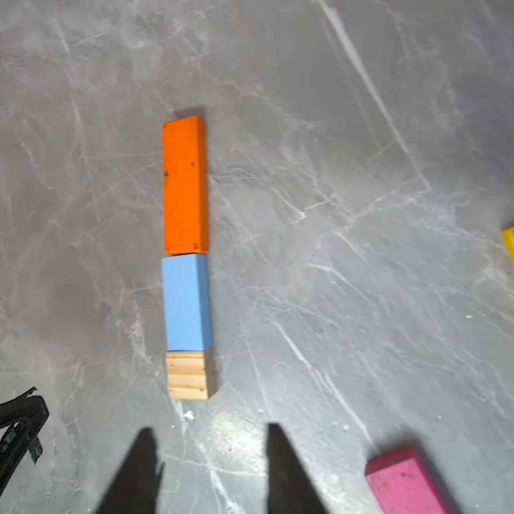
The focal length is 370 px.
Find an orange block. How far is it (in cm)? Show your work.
Location: (184, 133)
Opposite edges: (183, 118), (187, 253)
Apparent size = √((187 - 183)² + (253 - 118)²) = 135 px
Physical size ≈ 8.8 cm
Distance = focal length × physical size / apparent size = 370 × 8.8 / 135 = 24.1 cm
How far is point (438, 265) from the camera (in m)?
0.200
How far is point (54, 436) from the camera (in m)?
0.320
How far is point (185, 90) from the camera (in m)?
0.277
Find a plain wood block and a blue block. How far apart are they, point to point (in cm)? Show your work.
Plain wood block: at (191, 370), depth ≈ 24.7 cm
Blue block: at (187, 313), depth ≈ 25.0 cm
Gap across the image ≈ 3.5 cm
Depth gap = 25.0 - 24.7 = 0.3 cm
Distance = √(gap across the image² + depth gap²) = √(3.5² + 0.3²) = 3.5 cm
